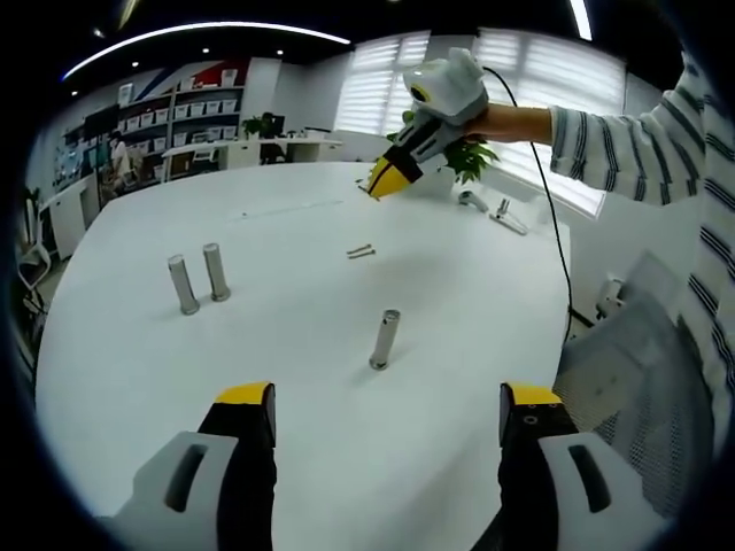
Depth to the lone pin located at 385,340, please. Measure in centimeters.
19.6
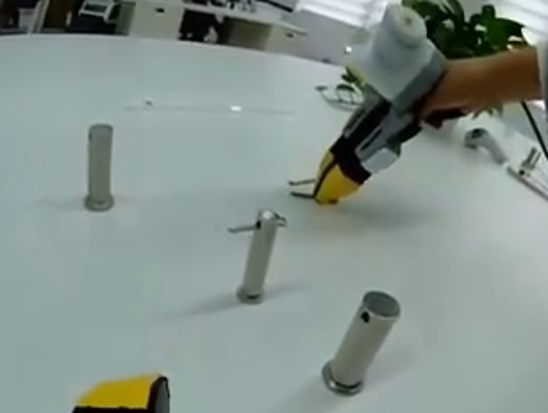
Depth to the spot at 390,92, please. Measure in centimeters.
29.1
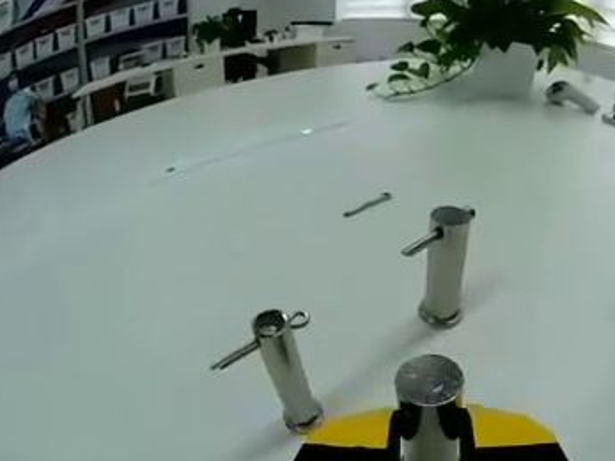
Depth to the bare metal pin located at 429,396, please. Measure in centimeters.
9.2
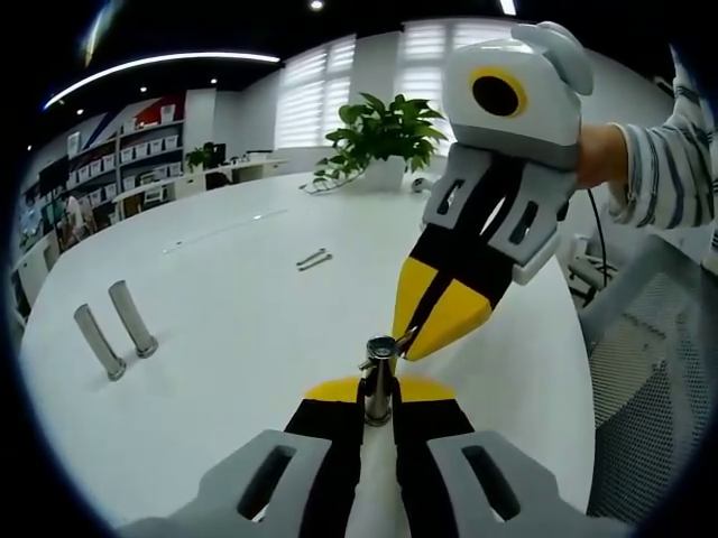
Depth to the metal pin located at 380,382, please. Measure in centimeters.
10.1
